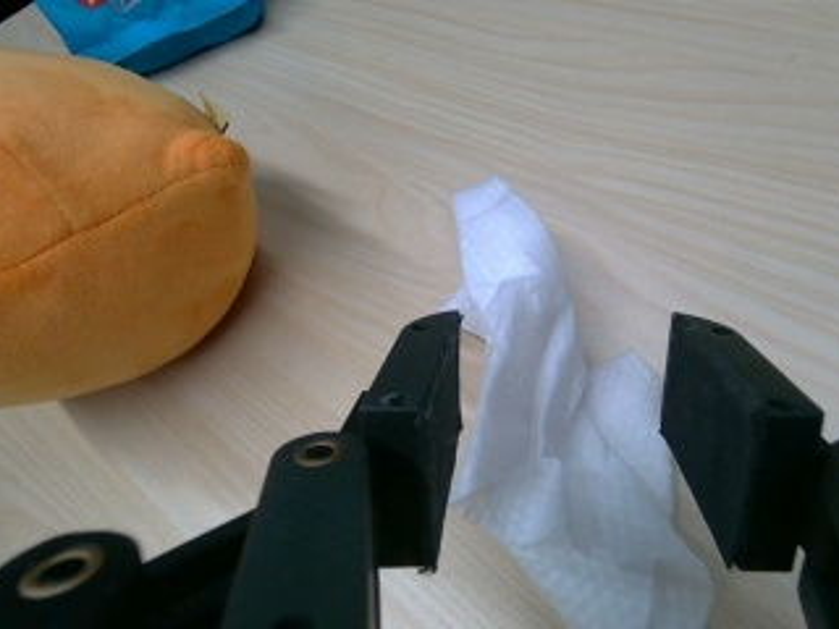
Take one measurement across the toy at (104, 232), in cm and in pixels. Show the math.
Physical span ≈ 10.2 cm
Edge pixels: (104, 66), (104, 386)
Apparent span = 386 - 66 = 320 px
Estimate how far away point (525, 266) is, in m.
0.163
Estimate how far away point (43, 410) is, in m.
0.222
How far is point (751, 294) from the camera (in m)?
0.181
